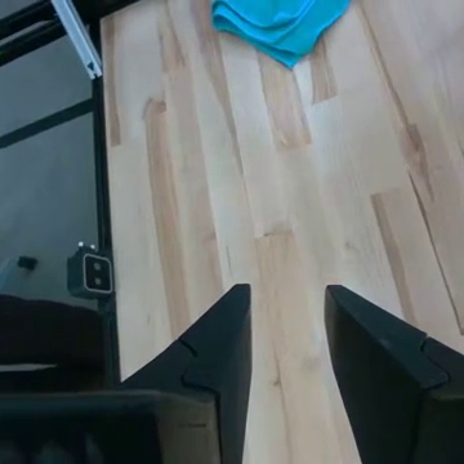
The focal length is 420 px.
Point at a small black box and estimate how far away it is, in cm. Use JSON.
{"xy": [93, 272], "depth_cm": 48.2}
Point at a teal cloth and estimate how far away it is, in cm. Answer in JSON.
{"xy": [277, 21], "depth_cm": 52.3}
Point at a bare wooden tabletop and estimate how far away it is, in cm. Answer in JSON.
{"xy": [389, 193], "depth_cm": 43.7}
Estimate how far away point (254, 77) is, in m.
0.531
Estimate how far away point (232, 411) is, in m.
0.067
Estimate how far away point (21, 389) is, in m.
0.928
